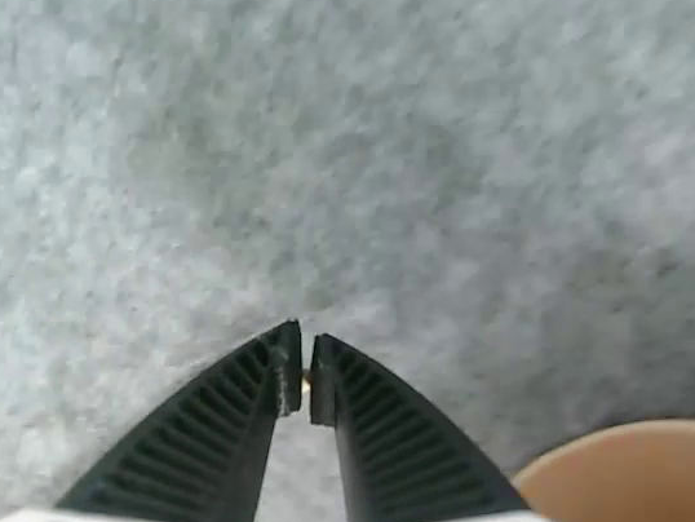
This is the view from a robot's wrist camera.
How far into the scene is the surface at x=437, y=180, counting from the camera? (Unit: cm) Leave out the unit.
12.2

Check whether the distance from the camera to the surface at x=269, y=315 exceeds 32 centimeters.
Nope.

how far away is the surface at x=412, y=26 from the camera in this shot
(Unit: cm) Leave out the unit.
11.4

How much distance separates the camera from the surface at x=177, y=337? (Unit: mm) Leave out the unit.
146

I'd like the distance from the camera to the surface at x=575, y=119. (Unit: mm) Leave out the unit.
113

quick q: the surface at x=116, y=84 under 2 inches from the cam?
Nope.

